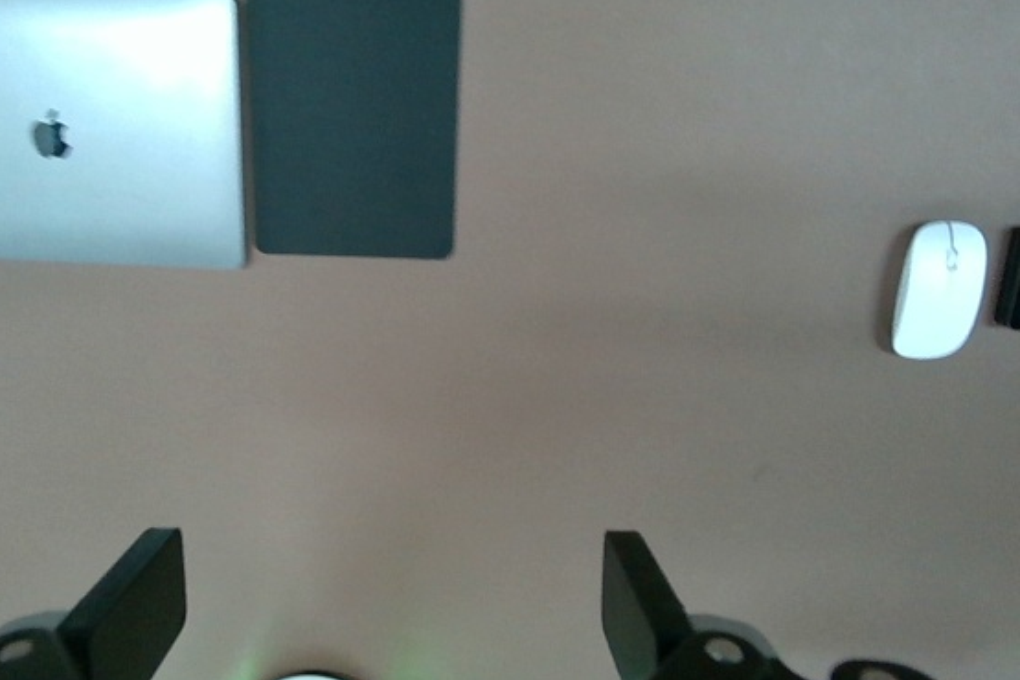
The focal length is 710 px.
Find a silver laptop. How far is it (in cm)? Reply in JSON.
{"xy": [46, 124], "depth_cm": 55.2}
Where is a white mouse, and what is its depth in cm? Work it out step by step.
Position in the image: (940, 291)
Opposite edges: (927, 359), (955, 220)
Apparent span = √((955 − 927)² + (359 − 220)²) = 142 px
Physical span ≈ 11.3 cm
Distance = focal length × physical span / apparent span = 710 × 11.3 / 142 = 56.5 cm
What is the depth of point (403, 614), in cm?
67.7
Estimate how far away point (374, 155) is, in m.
0.558
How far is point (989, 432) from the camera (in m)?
0.610
